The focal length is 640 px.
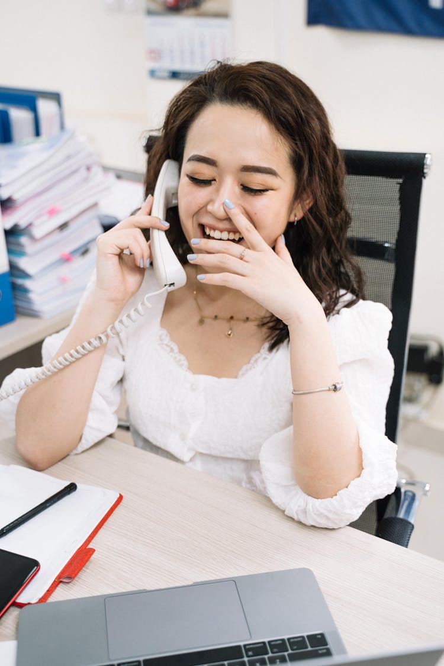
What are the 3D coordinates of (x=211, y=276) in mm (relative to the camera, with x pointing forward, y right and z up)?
(979, -16, 86)

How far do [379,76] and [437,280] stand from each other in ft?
2.38

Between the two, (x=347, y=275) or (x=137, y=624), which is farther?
(x=347, y=275)

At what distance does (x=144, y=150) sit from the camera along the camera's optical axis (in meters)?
1.38

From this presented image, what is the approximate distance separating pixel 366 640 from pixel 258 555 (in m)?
0.17

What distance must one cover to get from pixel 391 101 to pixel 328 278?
4.12 ft

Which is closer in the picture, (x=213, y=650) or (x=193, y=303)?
(x=213, y=650)

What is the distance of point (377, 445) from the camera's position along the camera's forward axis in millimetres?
951

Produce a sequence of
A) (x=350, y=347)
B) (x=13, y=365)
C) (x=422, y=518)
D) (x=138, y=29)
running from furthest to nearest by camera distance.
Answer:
(x=138, y=29)
(x=422, y=518)
(x=13, y=365)
(x=350, y=347)

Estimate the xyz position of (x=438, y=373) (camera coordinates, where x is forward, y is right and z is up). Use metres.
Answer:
(2.38, 0.81, -0.15)

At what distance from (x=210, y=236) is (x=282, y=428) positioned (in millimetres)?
353

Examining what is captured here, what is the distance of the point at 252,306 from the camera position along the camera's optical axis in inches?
46.9

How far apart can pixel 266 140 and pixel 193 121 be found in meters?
0.16

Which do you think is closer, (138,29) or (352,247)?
(352,247)

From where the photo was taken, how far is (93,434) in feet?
3.52

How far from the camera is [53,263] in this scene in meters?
1.57

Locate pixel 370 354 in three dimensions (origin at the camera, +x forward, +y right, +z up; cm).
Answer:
(105, 24, -3)

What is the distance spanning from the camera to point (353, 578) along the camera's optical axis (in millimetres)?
806

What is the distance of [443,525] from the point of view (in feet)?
7.06

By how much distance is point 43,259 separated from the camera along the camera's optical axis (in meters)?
1.53

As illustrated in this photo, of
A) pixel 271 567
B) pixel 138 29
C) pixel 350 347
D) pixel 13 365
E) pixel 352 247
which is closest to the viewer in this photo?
pixel 271 567

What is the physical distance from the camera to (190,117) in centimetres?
113

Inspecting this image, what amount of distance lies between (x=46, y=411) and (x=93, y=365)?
0.11m
